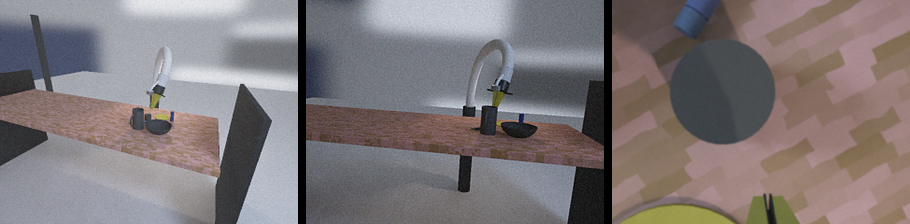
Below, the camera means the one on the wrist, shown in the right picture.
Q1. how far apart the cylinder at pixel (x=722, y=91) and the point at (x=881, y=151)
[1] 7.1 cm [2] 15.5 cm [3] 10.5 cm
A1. [3]

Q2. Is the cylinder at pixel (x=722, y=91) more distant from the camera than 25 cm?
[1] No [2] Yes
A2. [1]

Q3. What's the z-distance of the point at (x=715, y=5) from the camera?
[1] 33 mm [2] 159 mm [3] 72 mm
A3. [2]

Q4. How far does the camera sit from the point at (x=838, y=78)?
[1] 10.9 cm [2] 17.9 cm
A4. [2]

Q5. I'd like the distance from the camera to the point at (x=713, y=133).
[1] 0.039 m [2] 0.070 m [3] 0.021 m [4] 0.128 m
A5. [4]

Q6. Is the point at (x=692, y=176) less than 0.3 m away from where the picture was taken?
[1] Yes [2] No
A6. [1]

